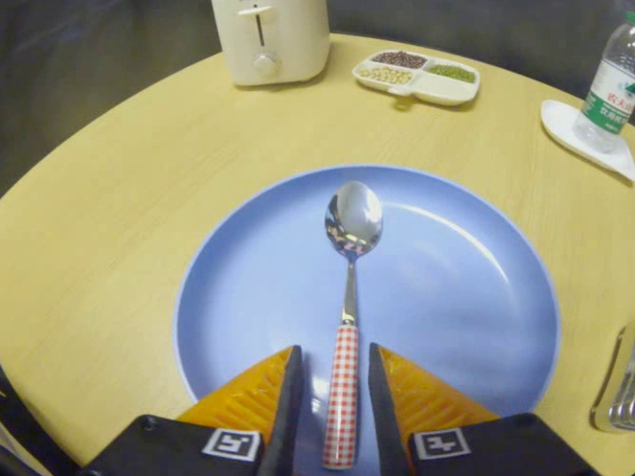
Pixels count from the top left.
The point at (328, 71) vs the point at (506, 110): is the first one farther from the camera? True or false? true
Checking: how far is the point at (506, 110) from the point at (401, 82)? 0.14 metres
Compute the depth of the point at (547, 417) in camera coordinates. 0.12 metres
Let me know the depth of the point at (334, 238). 0.20 metres
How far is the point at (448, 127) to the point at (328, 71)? 0.22 metres
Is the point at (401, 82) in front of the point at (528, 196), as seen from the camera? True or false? false
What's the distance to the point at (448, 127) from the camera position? 0.29 metres
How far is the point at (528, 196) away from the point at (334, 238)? 0.17 metres
